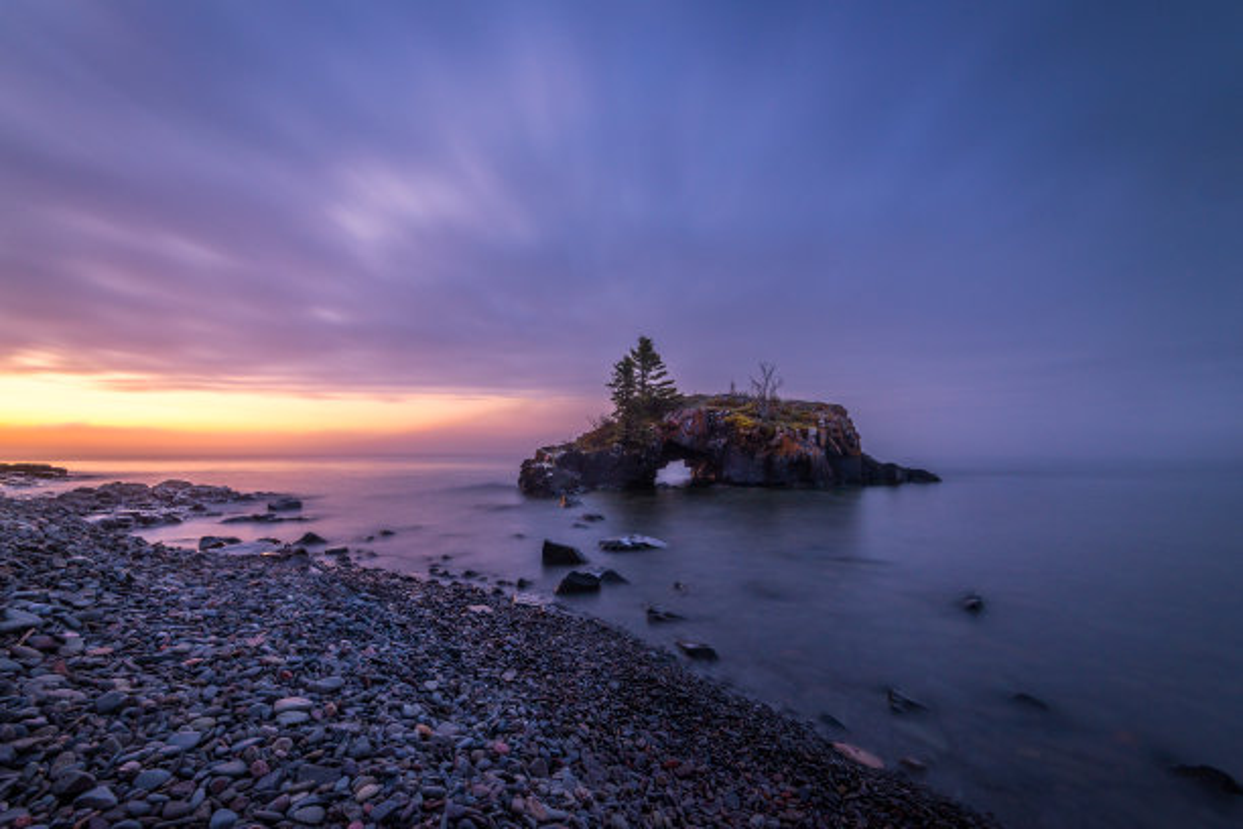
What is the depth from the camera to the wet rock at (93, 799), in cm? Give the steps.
Edge pixels: (74, 800), (117, 800)
True size across the line of sight ≈ 30.7 cm
Size in the image = 117 - 74 = 43 px
Focal length ≈ 470 px
Depth = focal length × true size / size in the image = 470 × 30.7 / 43 = 335.6 cm
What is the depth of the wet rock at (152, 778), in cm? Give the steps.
Edge pixels: (134, 779), (171, 779)
True size across the line of sight ≈ 29.2 cm
Size in the image = 171 - 134 = 37 px
Depth = focal length × true size / size in the image = 470 × 29.2 / 37 = 370.9 cm
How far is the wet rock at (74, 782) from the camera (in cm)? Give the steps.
Edge pixels: (55, 794), (92, 774)
True size across the line of sight ≈ 30.8 cm
Size in the image = √((92 - 55)² + (794 - 774)²) = 42 px
Depth = focal length × true size / size in the image = 470 × 30.8 / 42 = 344.7 cm
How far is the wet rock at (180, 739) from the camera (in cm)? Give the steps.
Edge pixels: (165, 740), (202, 740)
True size across the line of sight ≈ 32.6 cm
Size in the image = 202 - 165 = 37 px
Depth = focal length × true size / size in the image = 470 × 32.6 / 37 = 414.1 cm
